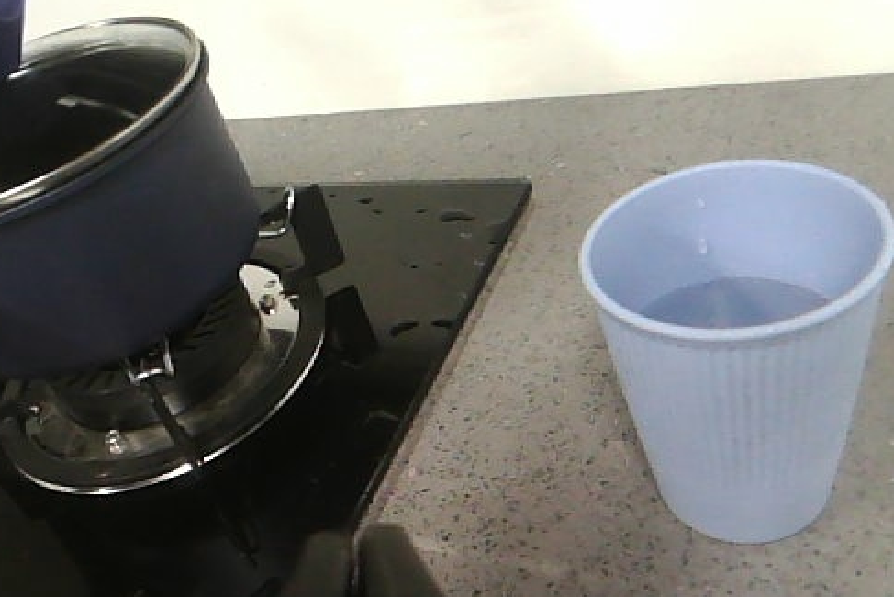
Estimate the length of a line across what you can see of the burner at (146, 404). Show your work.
Real size ≈ 16.5 cm
Edges: (18, 469), (323, 316)
Size in the image = sqrt((323 - 18)^2 + (469 - 316)^2) = 341 px
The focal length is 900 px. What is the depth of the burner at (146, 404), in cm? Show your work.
Distance from the camera = focal length * real size / size in the image = 900 * 16.5 / 341 = 43.5 cm
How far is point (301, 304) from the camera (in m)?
0.465
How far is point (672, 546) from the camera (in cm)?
31.1
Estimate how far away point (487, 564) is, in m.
0.328
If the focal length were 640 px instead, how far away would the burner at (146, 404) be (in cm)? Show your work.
Distance from the camera = focal length * real size / size in the image = 640 * 16.5 / 341 = 31.0 cm
